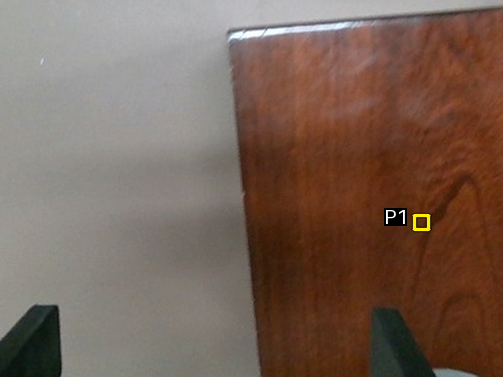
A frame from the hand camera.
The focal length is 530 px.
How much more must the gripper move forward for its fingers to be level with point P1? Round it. 21 centimetres.
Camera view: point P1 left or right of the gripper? From what I can see, right.
